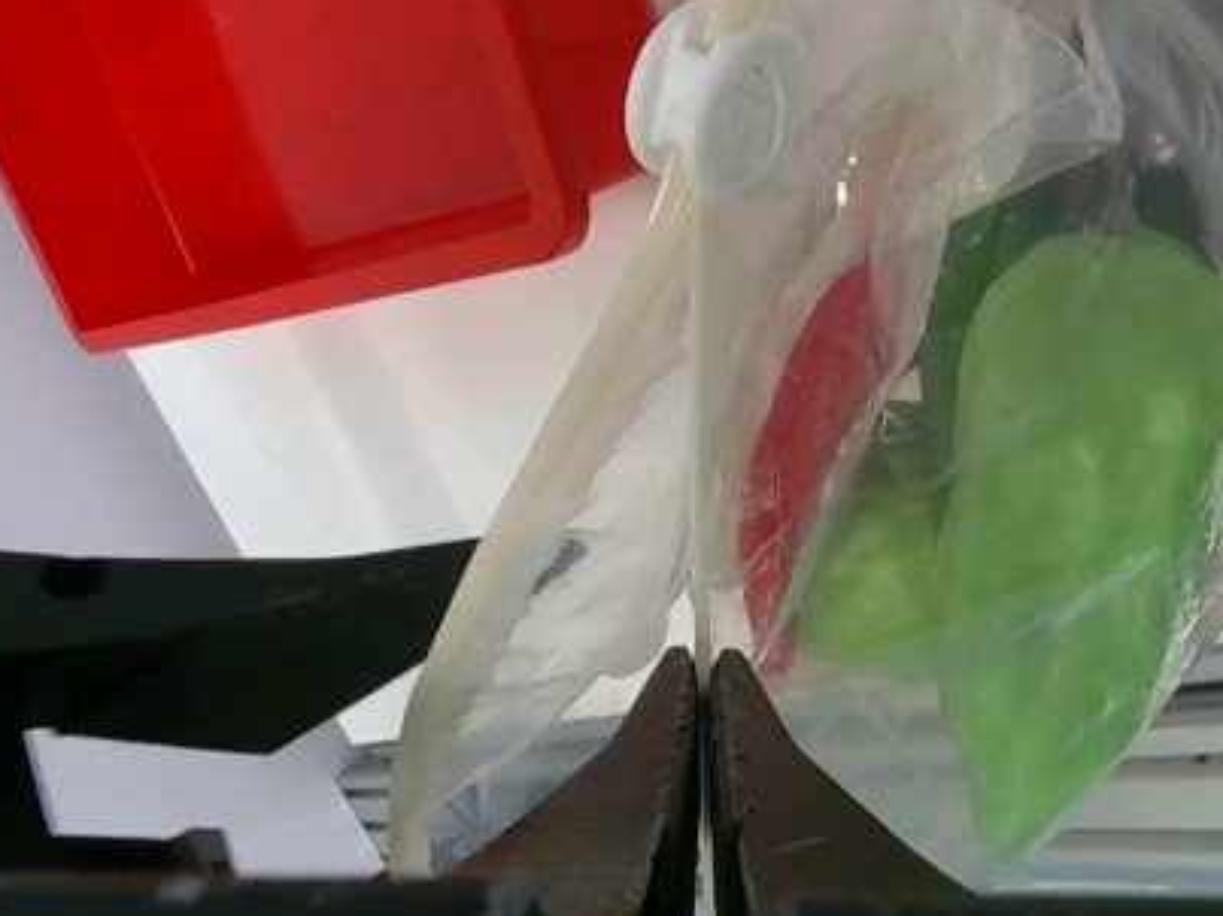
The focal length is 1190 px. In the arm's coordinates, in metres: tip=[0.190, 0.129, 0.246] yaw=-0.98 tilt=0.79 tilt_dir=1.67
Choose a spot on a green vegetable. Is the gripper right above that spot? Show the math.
Green vegetable: pixel (1103, 344)
Where the gripper would land: (1038, 475)
Offset right in the image ≈ 0.001 m
Offset up in the image ≈ 0.019 m
Image right, in the arm's axes = (cos(yaw), sin(yaw)) = (cos(-0.98), sin(-0.98)) = (0.557, -0.830)
Image up, in the arm's axes = (-sin(yaw), cos(yaw)) = (0.830, 0.557)
Move = offset right × image right + offset up × image up = 0.001 × (0.557, -0.830) + 0.019 × (0.830, 0.557) = (0.016, 0.010) m
Goal = tip + move = (0.190, 0.129) + (0.016, 0.010) = (0.206, 0.139) m
Length of the move = √(0.016² + 0.010²) = 0.019 m
Lined up (within 0.02 m)? 0.019 < 0.02, so yes
